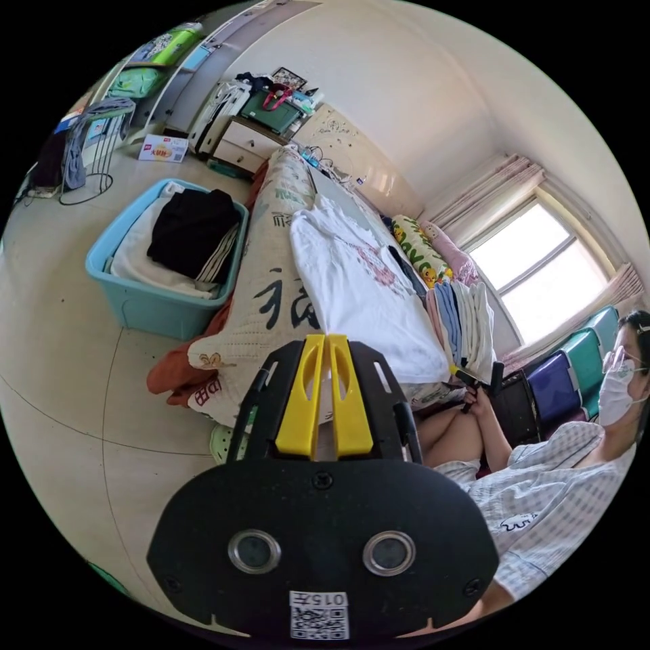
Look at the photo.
Query: What's the length of the vector from the white short sleeve at pixel [359, 292] to the spot at pixel [180, 397]?
Result: about 18 in
Query: Okay, the bed at pixel [271, 297] versus the spot at pixel [180, 397]: which one's closer to the camera?
Result: the bed at pixel [271, 297]
Query: camera to the white short sleeve at pixel [359, 292] distance pls
Result: about 16 in
Query: Please tell me whether the spot at pixel [311, 162] or the spot at pixel [344, 435] is farther from the camera.
Result: the spot at pixel [311, 162]
Query: Tell me the distance from the viewpoint to the spot at pixel [402, 252].
Result: about 65 in
Query: Find the real distance, not the image one, between the bed at pixel [271, 297] and the spot at pixel [311, 162].
Result: about 73 in
Query: How far into the scene is the spot at pixel [280, 187], counting from the camera?
Result: about 22 in
Query: I wonder if the spot at pixel [185, 263] is further away from the camera than the spot at pixel [374, 481].
Result: yes
